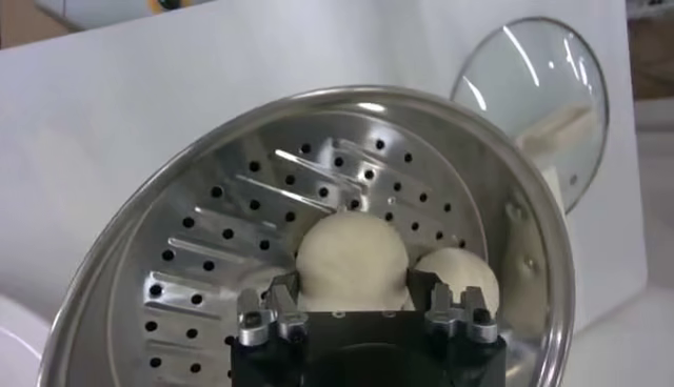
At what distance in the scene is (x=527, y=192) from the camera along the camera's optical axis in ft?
0.73

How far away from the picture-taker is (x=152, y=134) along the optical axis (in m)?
0.33

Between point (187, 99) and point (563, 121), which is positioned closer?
point (187, 99)

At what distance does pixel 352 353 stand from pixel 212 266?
0.12 metres

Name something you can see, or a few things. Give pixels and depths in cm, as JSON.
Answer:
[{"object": "bun", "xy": [352, 258], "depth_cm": 21.9}]

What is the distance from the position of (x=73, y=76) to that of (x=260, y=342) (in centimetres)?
30.3

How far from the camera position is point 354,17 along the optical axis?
376 mm

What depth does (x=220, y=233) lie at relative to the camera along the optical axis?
0.22m

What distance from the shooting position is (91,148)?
1.021 feet

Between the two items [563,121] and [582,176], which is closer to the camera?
[563,121]

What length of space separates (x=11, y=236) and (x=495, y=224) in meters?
0.41

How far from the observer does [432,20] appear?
16.05 inches

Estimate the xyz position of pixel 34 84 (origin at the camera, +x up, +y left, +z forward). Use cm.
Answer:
(9.8, 25.9, 29.2)

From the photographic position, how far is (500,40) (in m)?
0.44

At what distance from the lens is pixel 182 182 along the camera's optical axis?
0.20 meters

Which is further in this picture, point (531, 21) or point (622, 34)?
point (622, 34)

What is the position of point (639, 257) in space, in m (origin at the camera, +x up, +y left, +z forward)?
(-0.100, -0.524, 0.599)

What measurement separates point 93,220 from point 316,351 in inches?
11.25
